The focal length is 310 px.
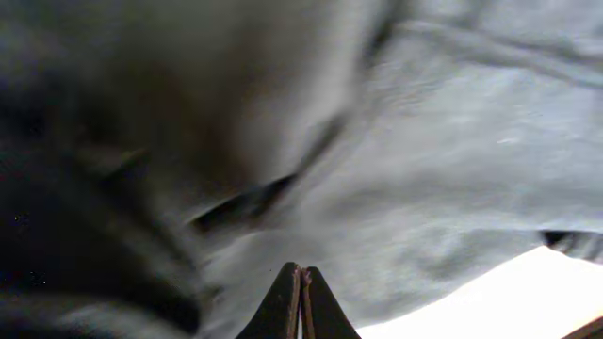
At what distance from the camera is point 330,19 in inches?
3.57

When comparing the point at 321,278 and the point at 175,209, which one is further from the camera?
the point at 175,209

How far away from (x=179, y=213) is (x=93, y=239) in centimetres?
3.0

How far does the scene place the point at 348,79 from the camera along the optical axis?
101 mm

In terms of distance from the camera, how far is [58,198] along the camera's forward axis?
0.097 m

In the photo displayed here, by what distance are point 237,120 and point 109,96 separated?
38mm

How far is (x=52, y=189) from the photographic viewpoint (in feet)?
0.315

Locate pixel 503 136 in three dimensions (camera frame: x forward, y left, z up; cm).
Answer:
(13.4, -8.8, 1.5)

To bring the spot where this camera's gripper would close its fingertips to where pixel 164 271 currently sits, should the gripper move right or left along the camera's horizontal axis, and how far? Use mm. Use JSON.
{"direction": "left", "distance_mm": 52}

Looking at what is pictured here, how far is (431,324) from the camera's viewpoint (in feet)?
0.657

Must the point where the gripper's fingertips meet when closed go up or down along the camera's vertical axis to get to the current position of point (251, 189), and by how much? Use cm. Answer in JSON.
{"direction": "up", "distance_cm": 2.7}

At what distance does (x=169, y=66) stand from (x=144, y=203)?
48 mm

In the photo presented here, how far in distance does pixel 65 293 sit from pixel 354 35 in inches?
5.25

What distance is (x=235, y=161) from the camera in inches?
4.15

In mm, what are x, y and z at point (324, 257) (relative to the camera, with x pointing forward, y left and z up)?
(142, -10, -40)

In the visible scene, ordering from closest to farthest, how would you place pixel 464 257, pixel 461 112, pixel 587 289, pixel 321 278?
pixel 321 278
pixel 461 112
pixel 464 257
pixel 587 289

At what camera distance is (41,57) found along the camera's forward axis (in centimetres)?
8.3

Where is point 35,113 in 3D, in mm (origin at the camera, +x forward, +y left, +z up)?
(87, 77, 16)

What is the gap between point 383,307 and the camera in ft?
0.540

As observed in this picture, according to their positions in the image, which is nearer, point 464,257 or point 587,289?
point 464,257

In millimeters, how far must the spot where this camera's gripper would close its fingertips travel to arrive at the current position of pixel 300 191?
33

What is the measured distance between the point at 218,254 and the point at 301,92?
0.231ft

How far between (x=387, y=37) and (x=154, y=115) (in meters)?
0.079

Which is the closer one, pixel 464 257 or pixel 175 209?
pixel 175 209

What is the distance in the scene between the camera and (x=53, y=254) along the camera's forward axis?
103 mm

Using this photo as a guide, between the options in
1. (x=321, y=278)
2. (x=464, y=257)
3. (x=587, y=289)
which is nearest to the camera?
(x=321, y=278)

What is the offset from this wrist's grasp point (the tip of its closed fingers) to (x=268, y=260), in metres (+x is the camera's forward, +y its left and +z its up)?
(0.036, 0.013, -0.005)
